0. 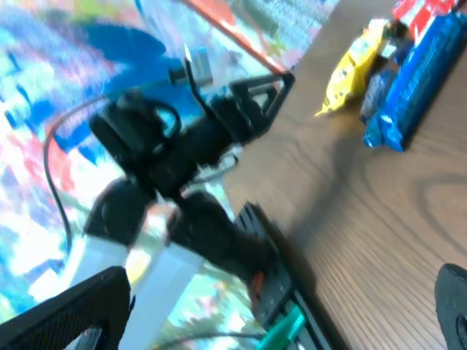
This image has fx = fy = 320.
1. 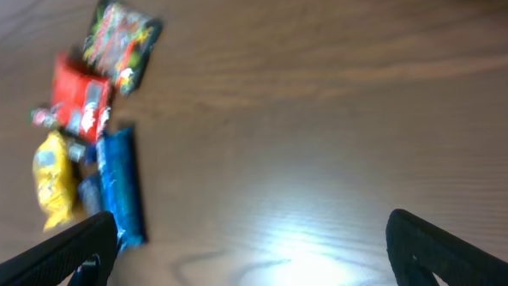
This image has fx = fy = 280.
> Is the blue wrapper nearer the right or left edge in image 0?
right
